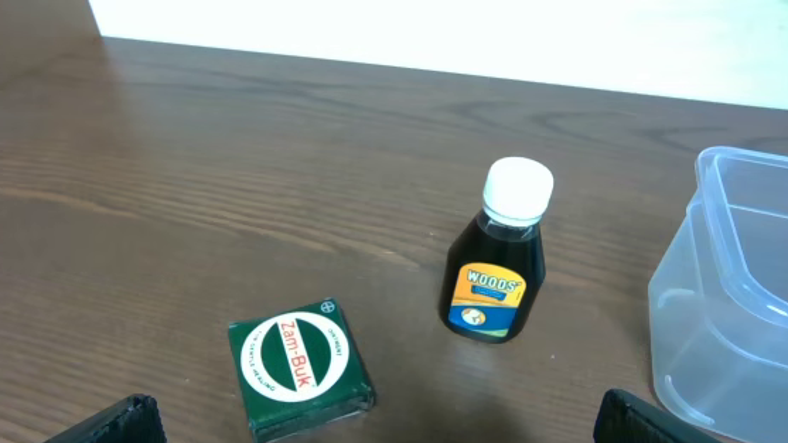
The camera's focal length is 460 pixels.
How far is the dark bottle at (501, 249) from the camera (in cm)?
24.3
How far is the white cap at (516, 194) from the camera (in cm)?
22.3
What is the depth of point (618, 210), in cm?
37.9
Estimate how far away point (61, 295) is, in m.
0.30
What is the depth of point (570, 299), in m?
0.31
